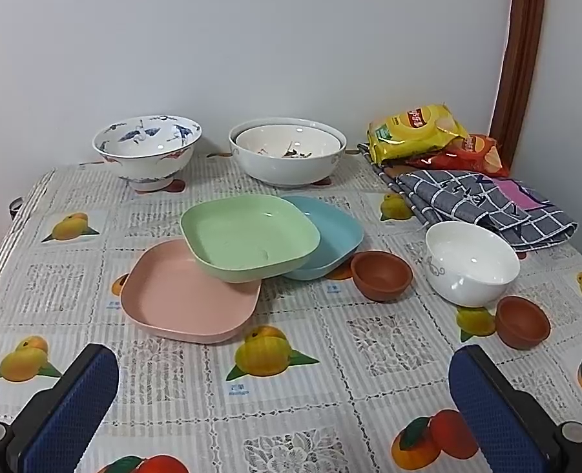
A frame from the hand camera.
Relative to the camera, is the green plate at x=249, y=238 farther off than the blue-patterned bowl at x=148, y=144?
Answer:
No
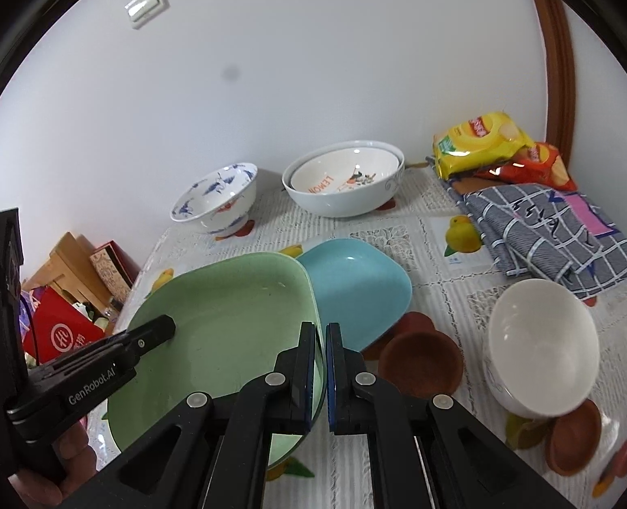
Relative to the camera, is the blue plate at x=355, y=286 farther off than point x=375, y=206?
Answer:
No
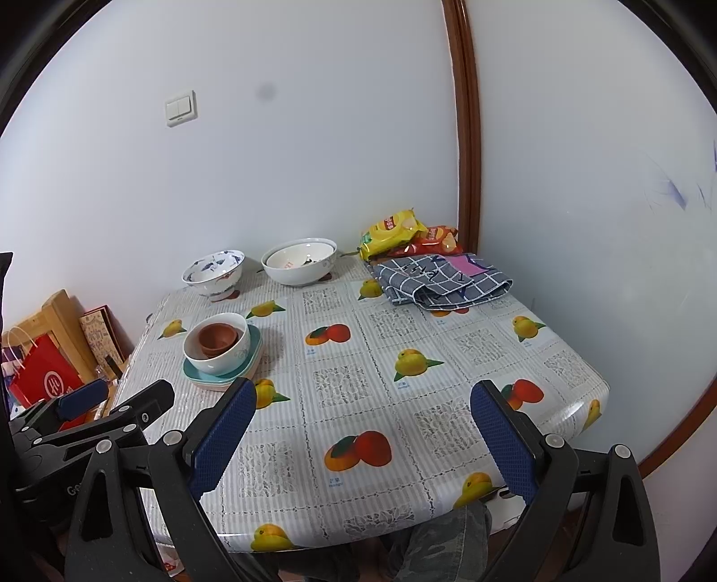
Relative to the camera, is point x=192, y=354 farther off than point x=203, y=288?
Answer:
No
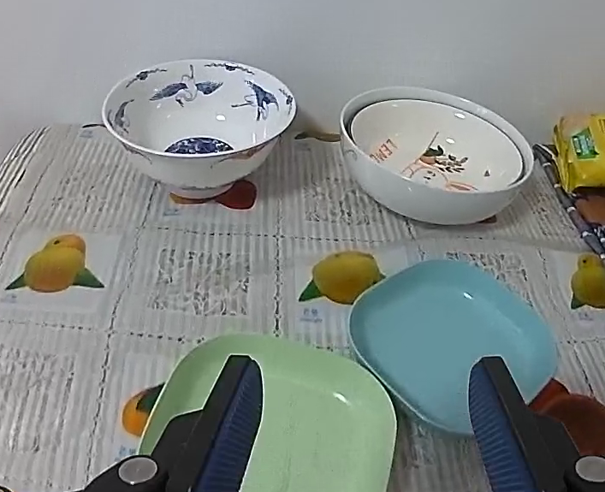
Relative to the camera, is the green plate at x=306, y=463 farther off than the blue-patterned bowl at x=199, y=133?
Answer:
No
